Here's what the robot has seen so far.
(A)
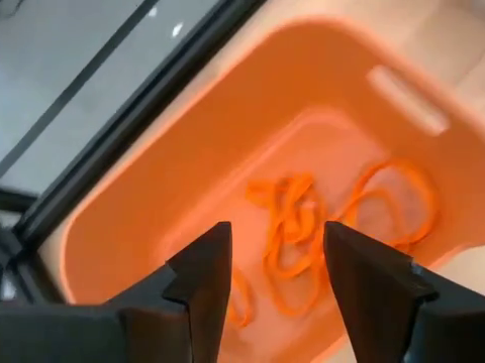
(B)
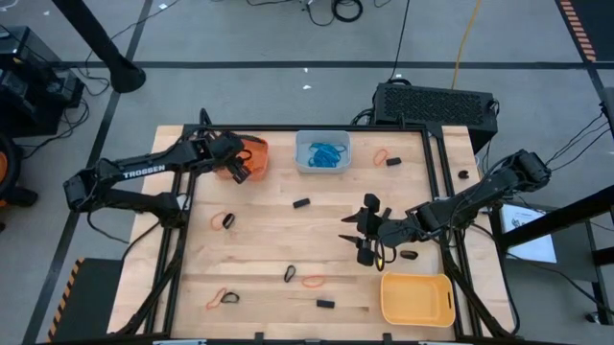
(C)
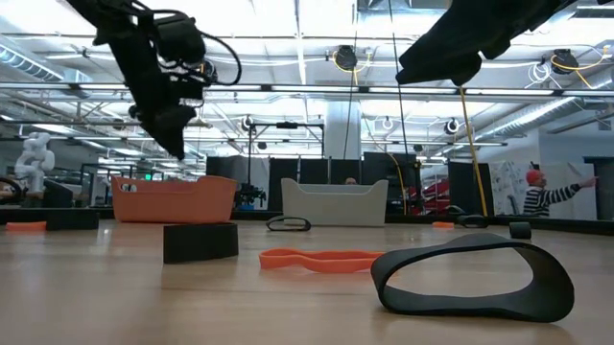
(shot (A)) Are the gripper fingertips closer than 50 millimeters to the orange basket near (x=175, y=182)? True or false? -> false
